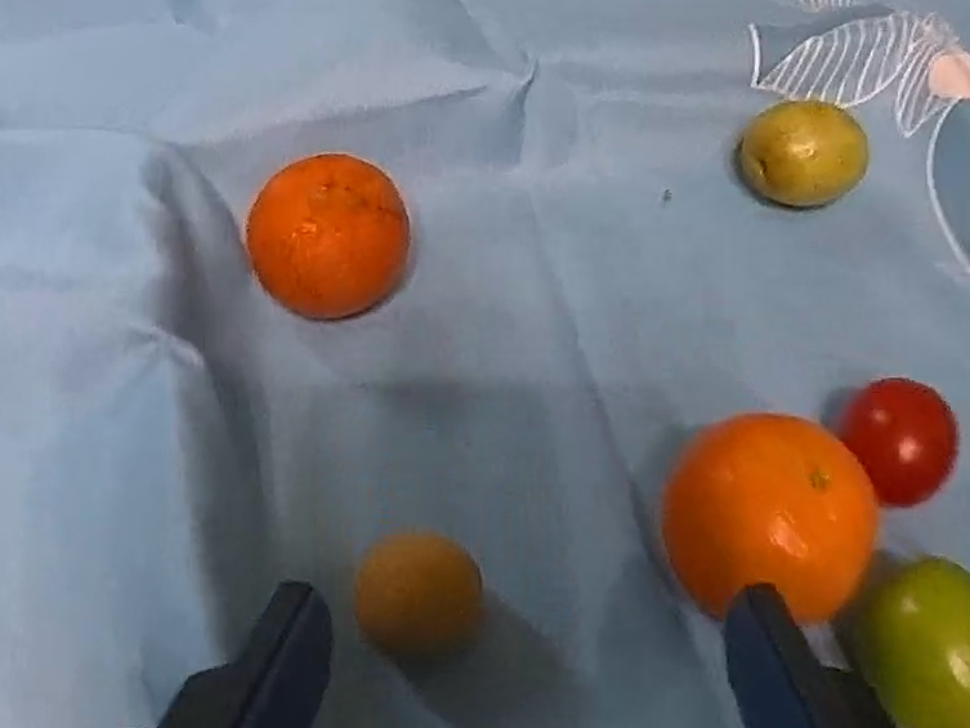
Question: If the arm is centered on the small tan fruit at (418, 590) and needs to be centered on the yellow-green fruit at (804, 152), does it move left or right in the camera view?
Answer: right

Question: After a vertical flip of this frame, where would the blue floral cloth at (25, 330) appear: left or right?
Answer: left

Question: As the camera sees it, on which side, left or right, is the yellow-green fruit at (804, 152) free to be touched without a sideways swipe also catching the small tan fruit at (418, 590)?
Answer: right

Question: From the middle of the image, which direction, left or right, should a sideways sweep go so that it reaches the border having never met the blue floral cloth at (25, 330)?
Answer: right

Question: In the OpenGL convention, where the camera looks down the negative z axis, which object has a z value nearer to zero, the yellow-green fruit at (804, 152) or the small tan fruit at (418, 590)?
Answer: the small tan fruit

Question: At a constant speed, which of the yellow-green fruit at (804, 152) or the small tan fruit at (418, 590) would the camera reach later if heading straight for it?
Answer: the yellow-green fruit

